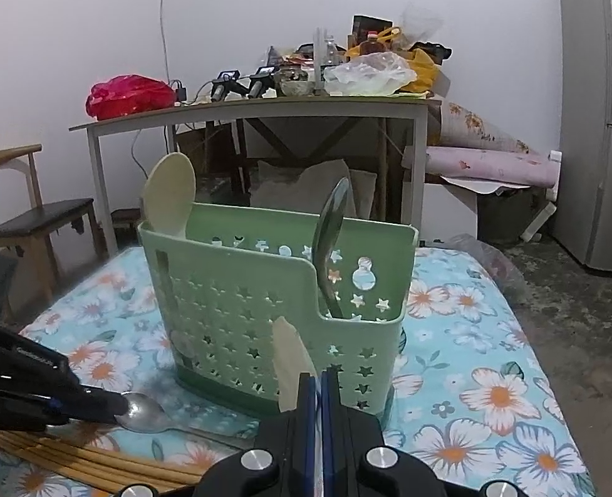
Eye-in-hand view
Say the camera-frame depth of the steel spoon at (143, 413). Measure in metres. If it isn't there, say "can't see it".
about 0.252 m
